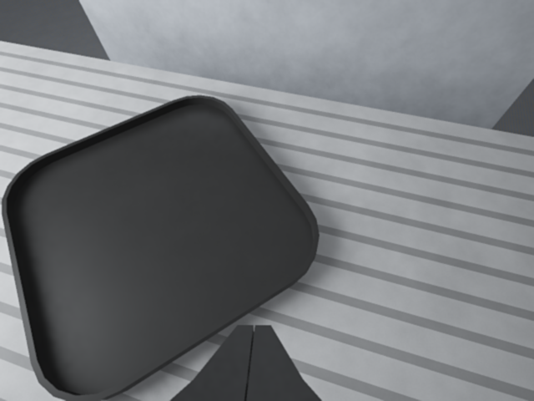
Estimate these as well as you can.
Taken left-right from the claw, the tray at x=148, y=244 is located 5 inches left.
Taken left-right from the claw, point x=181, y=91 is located 5 inches left.
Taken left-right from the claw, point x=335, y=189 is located 3 inches right.
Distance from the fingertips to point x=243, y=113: 13 inches.
